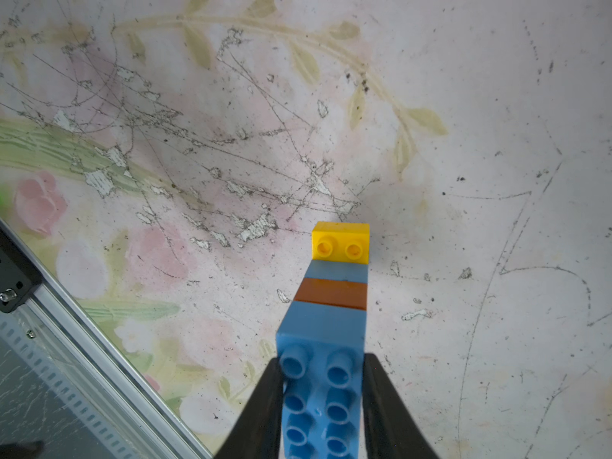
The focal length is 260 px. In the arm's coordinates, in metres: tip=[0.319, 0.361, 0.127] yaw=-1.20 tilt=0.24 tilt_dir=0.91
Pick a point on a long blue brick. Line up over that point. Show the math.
Long blue brick: at (321, 333)
Spot straight below the gripper: (320, 372)
Error right in the image ≈ 0.000 m
Error up in the image ≈ 0.017 m
Image right, in the arm's axes = (cos(yaw), sin(yaw)) = (cos(-1.20), sin(-1.20)) = (0.362, -0.932)
Image up, in the arm's axes = (-sin(yaw), cos(yaw)) = (0.932, 0.362)
Move = error right · image right + error up · image up = 0.000 · (0.362, -0.932) + 0.017 · (0.932, 0.362) = (0.016, 0.006) m
New position = tip + move = (0.319, 0.361) + (0.016, 0.006) = (0.335, 0.367) m
Length of the move = √(0.016² + 0.006²) = 0.017 m
Lined up before the move (within 0.02 m)? 0.017 < 0.02, so yes
